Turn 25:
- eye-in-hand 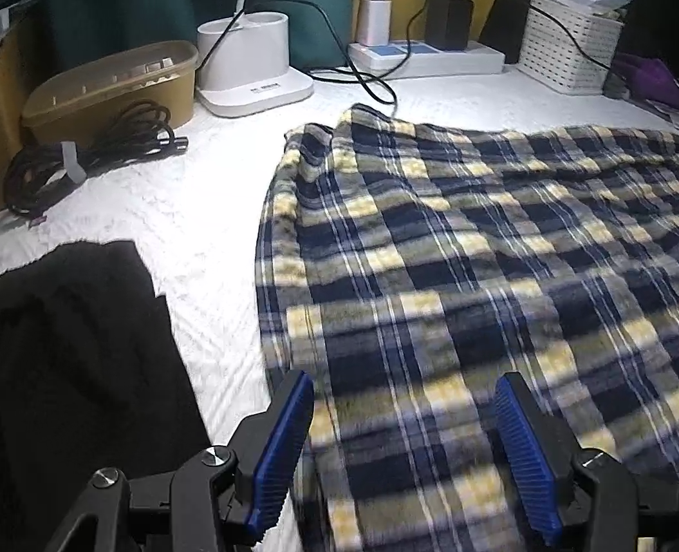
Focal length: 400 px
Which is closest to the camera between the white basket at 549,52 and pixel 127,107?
Pixel 127,107.
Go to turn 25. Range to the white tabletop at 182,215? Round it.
~22 cm.
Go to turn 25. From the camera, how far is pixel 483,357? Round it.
~14 cm.
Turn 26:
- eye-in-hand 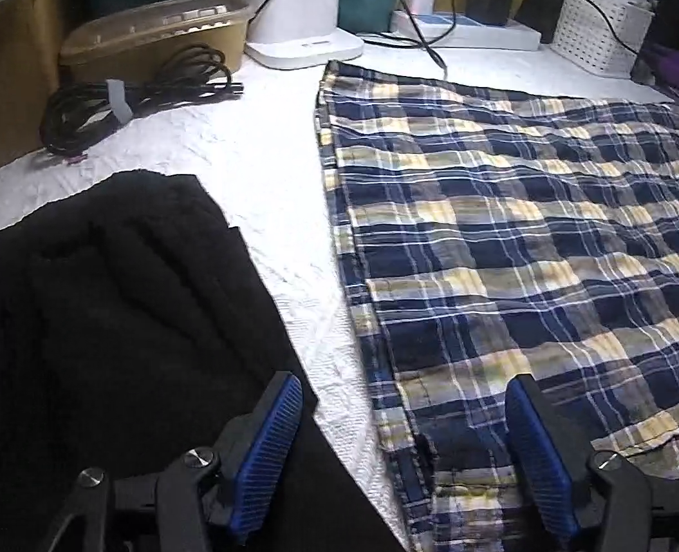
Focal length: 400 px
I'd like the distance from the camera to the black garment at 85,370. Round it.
~11 cm.
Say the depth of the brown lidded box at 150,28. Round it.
~23 cm.
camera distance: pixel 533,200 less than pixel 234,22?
Yep.
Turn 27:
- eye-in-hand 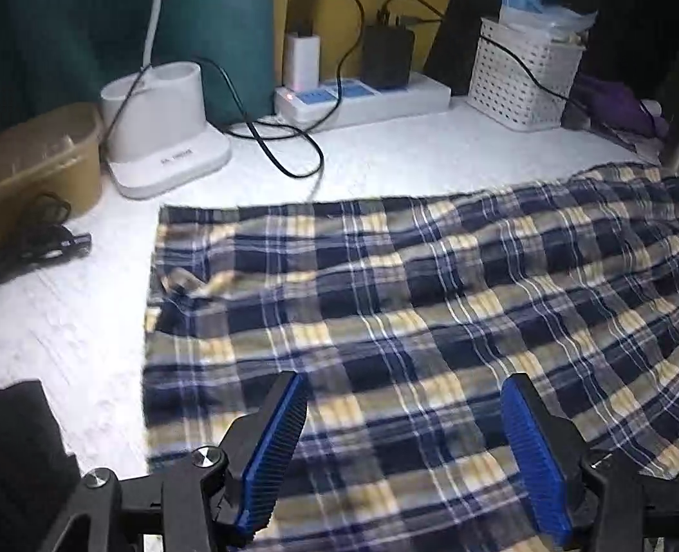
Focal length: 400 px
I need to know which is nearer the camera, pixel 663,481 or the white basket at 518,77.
Pixel 663,481.
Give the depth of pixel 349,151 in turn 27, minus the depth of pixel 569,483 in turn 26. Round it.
28 cm.
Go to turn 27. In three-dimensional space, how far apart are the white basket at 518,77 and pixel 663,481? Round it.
~42 cm.
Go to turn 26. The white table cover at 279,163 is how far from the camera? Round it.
~21 cm.
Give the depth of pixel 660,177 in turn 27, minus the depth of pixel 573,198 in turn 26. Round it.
8 cm.
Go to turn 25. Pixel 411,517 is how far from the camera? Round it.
~11 cm.
